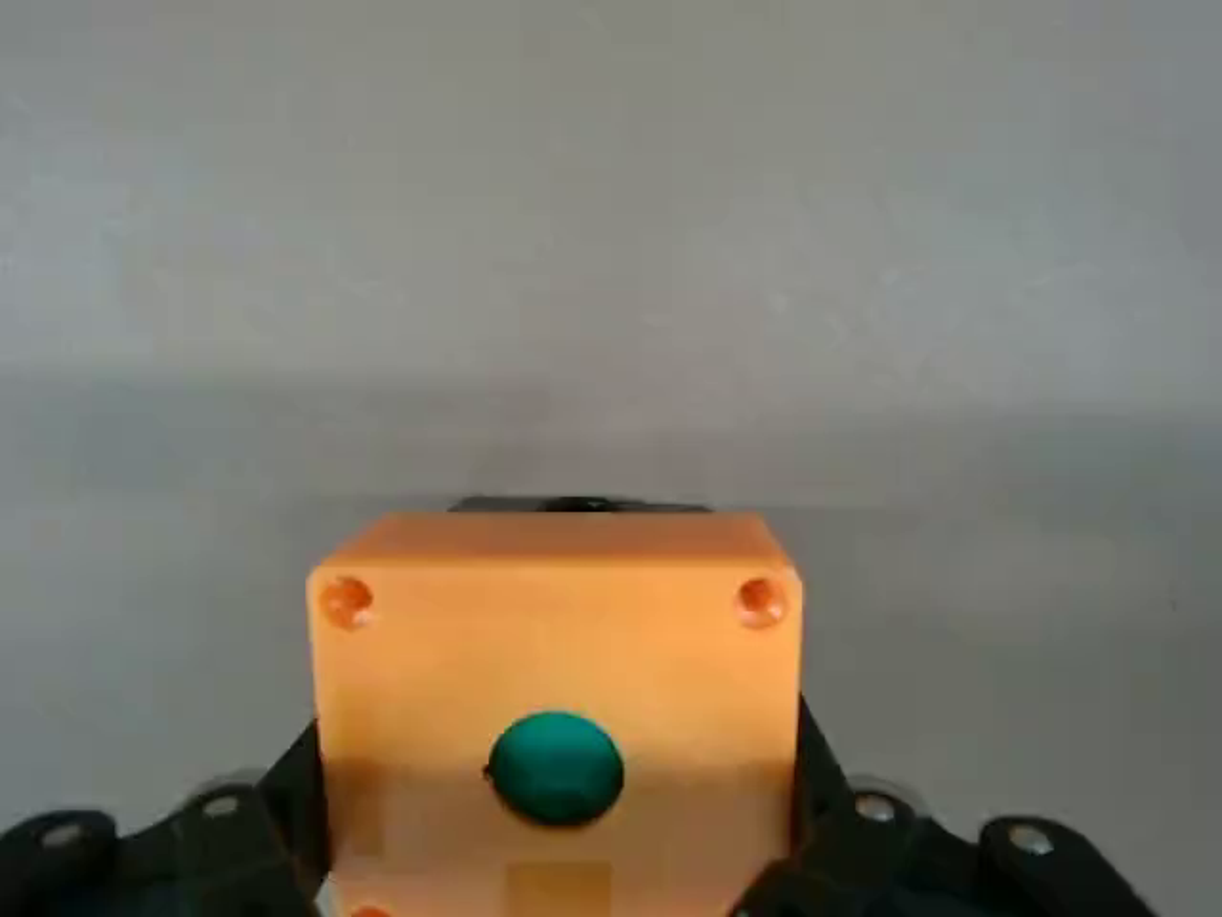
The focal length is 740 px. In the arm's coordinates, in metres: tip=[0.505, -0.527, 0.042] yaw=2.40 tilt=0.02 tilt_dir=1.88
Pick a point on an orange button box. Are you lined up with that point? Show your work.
Orange button box: pixel (554, 696)
Where the gripper would land: (575, 709)
Error right in the image ≈ -0.001 m
Error up in the image ≈ 0.020 m
Image right, in the arm's axes = (cos(yaw), sin(yaw)) = (cos(2.40), sin(2.40)) = (-0.737, 0.675)
Image up, in the arm's axes = (-sin(yaw), cos(yaw)) = (-0.675, -0.737)
Move = error right · image right + error up · image up = -0.001 · (-0.737, 0.675) + 0.020 · (-0.675, -0.737) = (-0.013, -0.015) m
New position = tip + move = (0.505, -0.527) + (-0.013, -0.015) = (0.492, -0.542) m
Length of the move = √((-0.013)² + (-0.015)²) = 0.01985 m
Lined up (within 0.02 m)? 0.01985 < 0.02, so yes
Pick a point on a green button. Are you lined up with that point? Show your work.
Green button: pixel (554, 768)
Where the gripper would land: (575, 709)
Error right in the image ≈ 0.000 m
Error up in the image ≈ 0.008 m (as if seen from straight overhead; perspective puts the point's pixel below the landing spot)
Image right, in the arm's axes = (cos(yaw), sin(yaw)) = (cos(2.40), sin(2.40)) = (-0.737, 0.675)
Image up, in the arm's axes = (-sin(yaw), cos(yaw)) = (-0.675, -0.737)
Move = error right · image right + error up · image up = 0.000 · (-0.737, 0.675) + 0.008 · (-0.675, -0.737) = (-0.005, -0.006) m
New position = tip + move = (0.505, -0.527) + (-0.005, -0.006) = (0.500, -0.533) m
Length of the move = √((-0.005)² + (-0.006)²) = 0.008 m
Lined up (within 0.02 m)? 0.008 < 0.02, so yes
